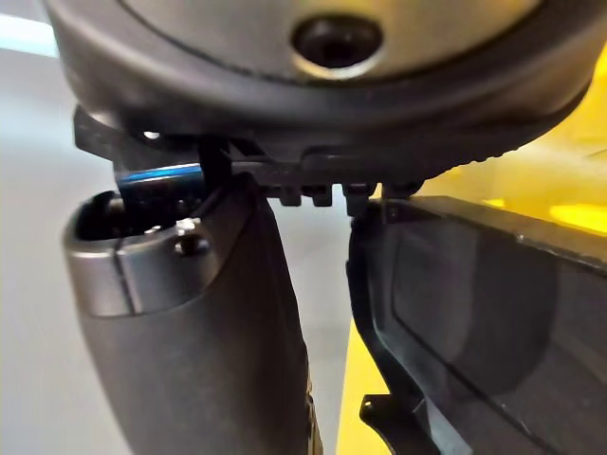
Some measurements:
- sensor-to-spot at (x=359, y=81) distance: 5.2 cm
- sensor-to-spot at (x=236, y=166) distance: 7.7 cm
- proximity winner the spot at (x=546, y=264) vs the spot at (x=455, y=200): the spot at (x=546, y=264)
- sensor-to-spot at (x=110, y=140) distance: 6.2 cm
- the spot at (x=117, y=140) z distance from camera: 6.2 cm
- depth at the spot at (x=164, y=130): 6.2 cm
